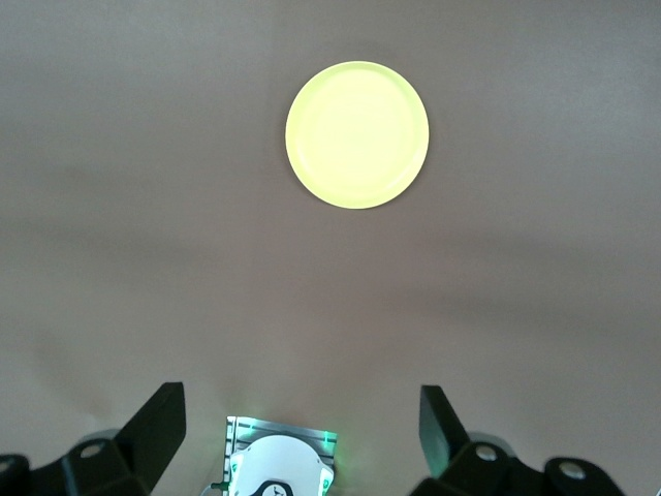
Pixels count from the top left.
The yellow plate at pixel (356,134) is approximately 186 millimeters in width.
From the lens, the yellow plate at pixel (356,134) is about 528 millimeters away.
